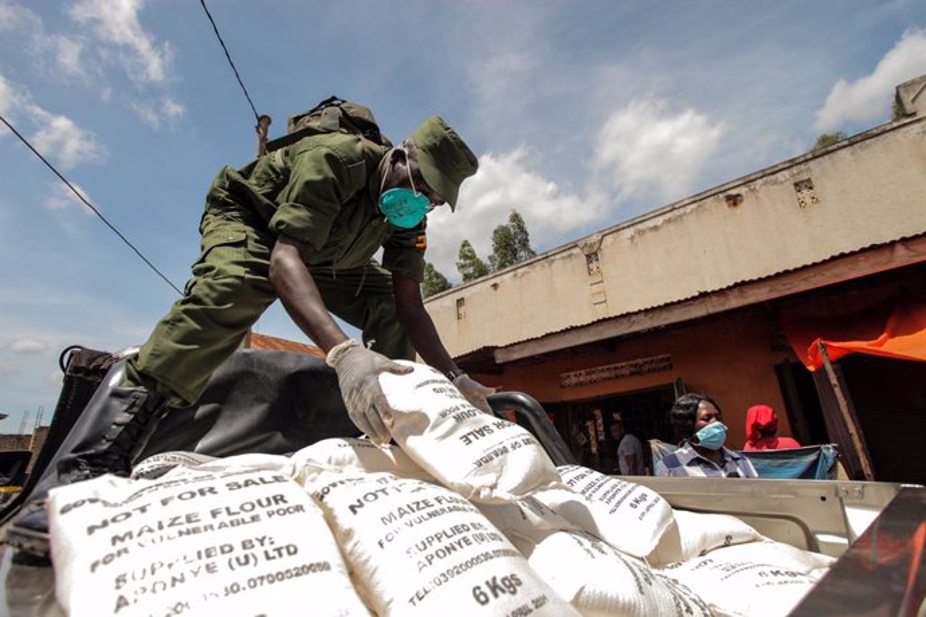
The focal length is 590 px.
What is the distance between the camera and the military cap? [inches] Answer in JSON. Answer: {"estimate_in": 61.4}
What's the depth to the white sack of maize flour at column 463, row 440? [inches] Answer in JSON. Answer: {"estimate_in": 39.6}
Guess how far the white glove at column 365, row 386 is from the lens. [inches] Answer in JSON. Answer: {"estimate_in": 43.6}
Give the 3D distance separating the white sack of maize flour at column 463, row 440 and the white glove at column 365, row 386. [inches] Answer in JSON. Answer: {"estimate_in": 8.8}
